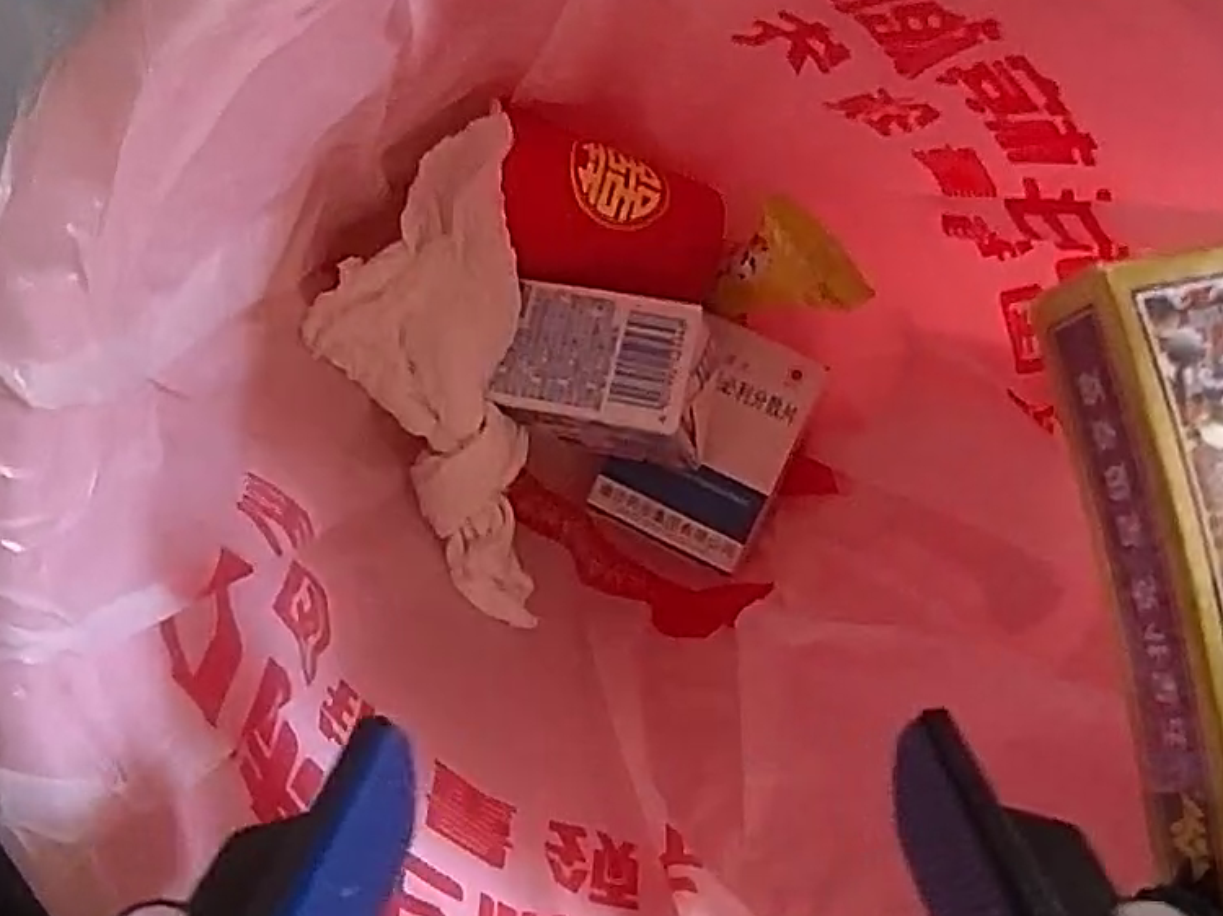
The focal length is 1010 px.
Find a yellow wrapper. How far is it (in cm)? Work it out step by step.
Position in the image: (794, 258)
Edge pixels: (739, 246), (838, 311)
Apparent size = sqrt((838 - 739)^2 + (311 - 246)^2) = 118 px
Real size: about 3.9 cm
Depth = focal length * real size / apparent size = 1010 * 3.9 / 118 = 33.4 cm
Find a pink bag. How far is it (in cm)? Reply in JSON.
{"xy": [93, 356], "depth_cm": 10.1}
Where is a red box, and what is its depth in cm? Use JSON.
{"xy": [615, 201], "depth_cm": 30.1}
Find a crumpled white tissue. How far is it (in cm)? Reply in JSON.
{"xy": [436, 356], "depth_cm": 29.1}
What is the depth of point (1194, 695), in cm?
10.5
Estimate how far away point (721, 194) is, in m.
0.307
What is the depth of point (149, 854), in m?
0.119
